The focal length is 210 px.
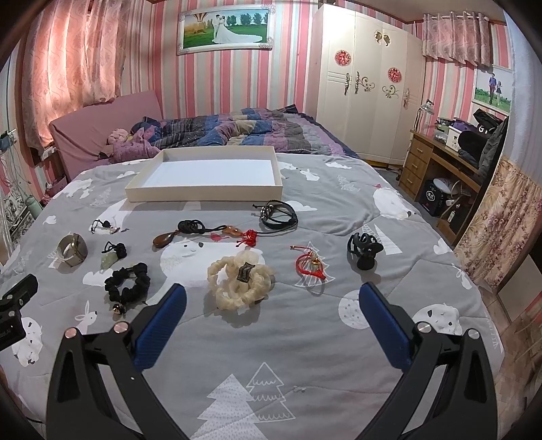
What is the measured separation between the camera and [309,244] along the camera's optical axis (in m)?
0.311

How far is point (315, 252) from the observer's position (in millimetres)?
298

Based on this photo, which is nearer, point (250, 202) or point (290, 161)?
point (250, 202)

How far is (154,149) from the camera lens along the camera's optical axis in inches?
42.49

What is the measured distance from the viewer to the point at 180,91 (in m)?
2.382

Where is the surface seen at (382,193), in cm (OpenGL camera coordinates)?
(27.2, 7.2, -45.5)

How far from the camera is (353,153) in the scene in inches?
52.16

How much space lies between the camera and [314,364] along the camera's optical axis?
0.561ft

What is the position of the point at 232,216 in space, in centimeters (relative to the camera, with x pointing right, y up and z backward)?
(-6.7, 1.0, -35.3)

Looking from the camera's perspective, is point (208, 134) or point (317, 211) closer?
point (317, 211)

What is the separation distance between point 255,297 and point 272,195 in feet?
0.717

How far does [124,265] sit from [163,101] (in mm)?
3195

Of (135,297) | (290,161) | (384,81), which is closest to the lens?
(135,297)

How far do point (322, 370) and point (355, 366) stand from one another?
0.117 feet

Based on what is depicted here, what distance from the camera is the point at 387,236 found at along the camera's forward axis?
335 mm

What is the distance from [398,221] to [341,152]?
41.51 inches

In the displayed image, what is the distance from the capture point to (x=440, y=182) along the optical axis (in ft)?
5.501
